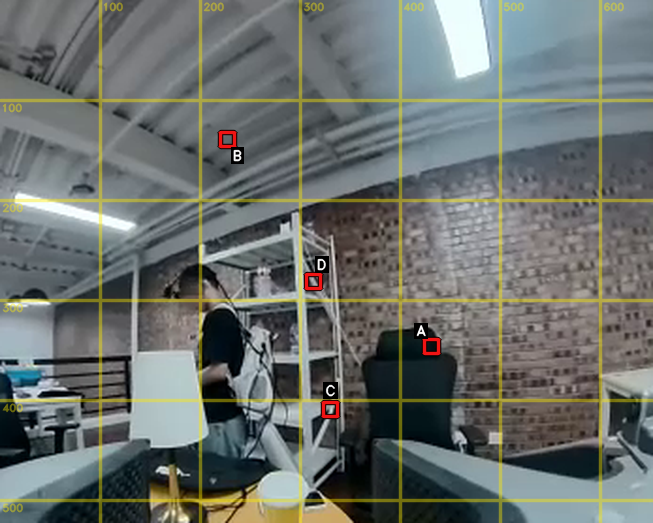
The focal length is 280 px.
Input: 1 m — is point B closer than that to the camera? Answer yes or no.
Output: no
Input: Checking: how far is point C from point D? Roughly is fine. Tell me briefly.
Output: Close to 0.9 m.
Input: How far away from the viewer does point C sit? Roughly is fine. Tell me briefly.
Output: 1.8 m, roughly.
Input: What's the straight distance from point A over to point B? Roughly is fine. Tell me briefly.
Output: I get 2.3 m.
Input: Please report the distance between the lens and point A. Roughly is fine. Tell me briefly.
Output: Roughly 1.5 m.
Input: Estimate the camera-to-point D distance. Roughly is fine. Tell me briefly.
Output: It's about 1.9 m away.
